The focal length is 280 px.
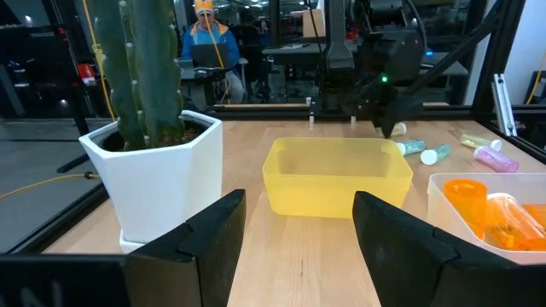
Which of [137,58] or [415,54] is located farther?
[415,54]

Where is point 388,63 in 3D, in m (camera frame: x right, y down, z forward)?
(0.179, -0.148, 0.436)

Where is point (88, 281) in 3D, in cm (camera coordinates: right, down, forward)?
(-2.4, 1.6, 3.6)

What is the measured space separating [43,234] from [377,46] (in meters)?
0.547

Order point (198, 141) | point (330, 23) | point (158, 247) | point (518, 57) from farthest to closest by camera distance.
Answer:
1. point (518, 57)
2. point (330, 23)
3. point (198, 141)
4. point (158, 247)

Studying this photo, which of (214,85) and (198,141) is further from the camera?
(214,85)

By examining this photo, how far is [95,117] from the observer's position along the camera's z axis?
3.465 meters

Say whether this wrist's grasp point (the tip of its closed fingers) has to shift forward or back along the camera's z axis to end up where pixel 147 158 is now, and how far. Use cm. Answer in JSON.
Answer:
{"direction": "forward", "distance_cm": 14.3}

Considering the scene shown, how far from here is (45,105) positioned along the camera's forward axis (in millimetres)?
3517

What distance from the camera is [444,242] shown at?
0.064 m

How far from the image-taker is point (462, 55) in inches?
24.49

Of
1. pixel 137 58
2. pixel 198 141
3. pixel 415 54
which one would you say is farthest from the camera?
pixel 415 54

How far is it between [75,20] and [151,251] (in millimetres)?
2930

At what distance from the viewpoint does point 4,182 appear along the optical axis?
7.533 feet

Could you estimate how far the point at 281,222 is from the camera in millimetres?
368

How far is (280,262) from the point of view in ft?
1.005

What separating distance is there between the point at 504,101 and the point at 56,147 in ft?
12.270

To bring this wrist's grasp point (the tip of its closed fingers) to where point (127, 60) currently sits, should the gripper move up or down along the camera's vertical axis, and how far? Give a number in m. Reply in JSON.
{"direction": "up", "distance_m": 0.103}

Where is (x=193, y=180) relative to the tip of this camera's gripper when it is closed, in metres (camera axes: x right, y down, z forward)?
(-0.093, 0.005, 0.170)

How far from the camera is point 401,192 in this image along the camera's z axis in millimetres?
340

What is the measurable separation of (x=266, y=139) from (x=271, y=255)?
36.1 cm

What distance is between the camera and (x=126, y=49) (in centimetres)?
23.1

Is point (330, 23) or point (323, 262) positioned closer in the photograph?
point (323, 262)

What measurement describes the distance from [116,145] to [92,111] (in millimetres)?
3818

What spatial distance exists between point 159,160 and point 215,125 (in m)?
0.076

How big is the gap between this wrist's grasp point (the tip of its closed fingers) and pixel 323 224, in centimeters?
26.5

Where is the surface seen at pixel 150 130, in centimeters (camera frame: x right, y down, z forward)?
(-12.6, -2.6, 27.8)
